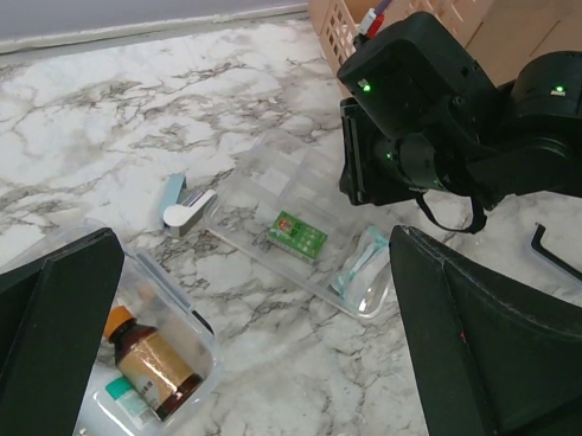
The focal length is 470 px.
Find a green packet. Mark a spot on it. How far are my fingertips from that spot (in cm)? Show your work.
Where the fingertips would meet: pixel (254, 237), depth ≈ 14.9 cm
Green packet: pixel (298, 235), depth ≈ 48.8 cm
Ahead = object depth − fingertip depth = 48.8 − 14.9 = 33.9 cm
Right of the fingertips ≈ 2.9 cm
Down from the fingertips ≈ 4.0 cm
Distance = √(ahead² + right² + down²) = √(33.9² + 2.9² + 4.0²) = 34.3 cm
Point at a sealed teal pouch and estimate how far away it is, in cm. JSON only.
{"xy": [362, 268], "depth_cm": 48.9}
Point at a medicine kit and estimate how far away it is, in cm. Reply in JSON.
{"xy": [168, 329], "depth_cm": 39.3}
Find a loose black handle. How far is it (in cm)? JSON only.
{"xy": [563, 263], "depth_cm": 52.5}
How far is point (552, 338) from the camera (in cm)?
6.4
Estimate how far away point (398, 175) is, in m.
0.374
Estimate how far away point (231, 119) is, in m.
0.584
